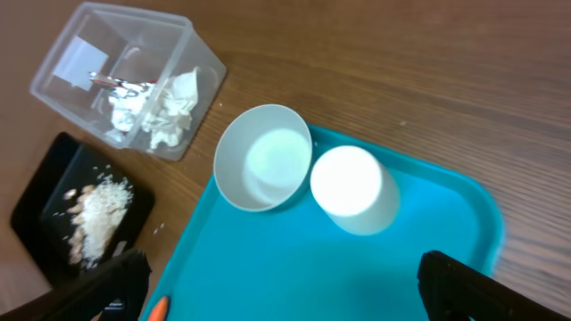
Input: With the camera's leftward direction counted as positive, is the sideways correction the gripper needs to line up with the white cup at 355,192 positive or negative?
[a] positive [b] negative
Output: [b] negative
Input: If the gripper moved a little to the right in this view, would it get closer to the white cup at 355,192?
[a] yes [b] no
Output: [a] yes
